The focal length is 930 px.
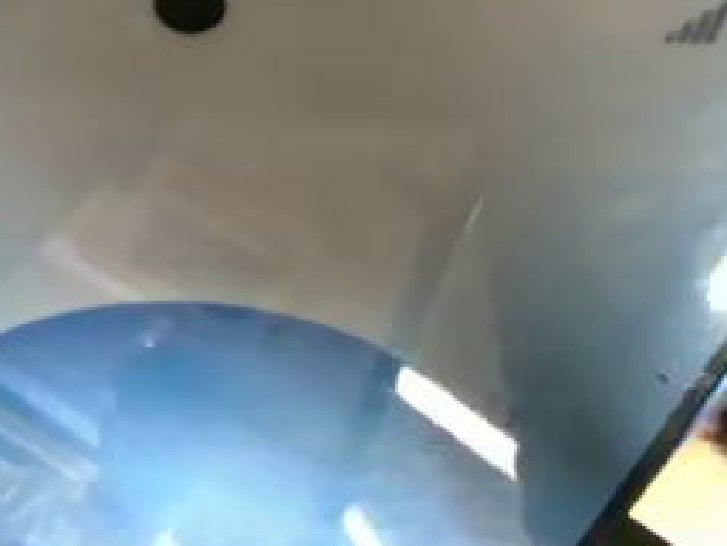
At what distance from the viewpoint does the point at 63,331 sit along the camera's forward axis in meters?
0.065

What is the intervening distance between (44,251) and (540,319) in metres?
0.035

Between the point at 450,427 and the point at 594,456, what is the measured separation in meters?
0.012

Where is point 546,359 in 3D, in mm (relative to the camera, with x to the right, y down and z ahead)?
(13, 6, 71)

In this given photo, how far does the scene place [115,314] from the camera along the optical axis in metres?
0.065

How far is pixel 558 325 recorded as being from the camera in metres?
0.069

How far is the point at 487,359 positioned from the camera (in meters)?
0.071

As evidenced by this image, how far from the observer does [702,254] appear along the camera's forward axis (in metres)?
0.066

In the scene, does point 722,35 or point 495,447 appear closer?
point 722,35

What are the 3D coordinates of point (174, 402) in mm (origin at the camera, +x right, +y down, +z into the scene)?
(-15, 10, 71)

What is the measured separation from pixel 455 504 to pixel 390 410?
1.3 cm

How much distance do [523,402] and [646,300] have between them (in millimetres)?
12

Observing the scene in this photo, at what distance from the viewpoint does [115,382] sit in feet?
0.226

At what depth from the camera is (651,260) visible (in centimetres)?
6.6

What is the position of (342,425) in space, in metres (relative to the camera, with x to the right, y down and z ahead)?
(-0.002, 0.012, 0.074)

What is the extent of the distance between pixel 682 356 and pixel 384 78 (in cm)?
3.2

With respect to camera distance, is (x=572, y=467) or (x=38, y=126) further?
(x=572, y=467)

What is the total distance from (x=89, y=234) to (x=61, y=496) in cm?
2.7

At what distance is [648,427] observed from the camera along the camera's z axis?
0.076m

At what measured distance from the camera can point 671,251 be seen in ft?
0.215

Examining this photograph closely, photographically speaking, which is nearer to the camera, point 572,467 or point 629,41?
point 629,41
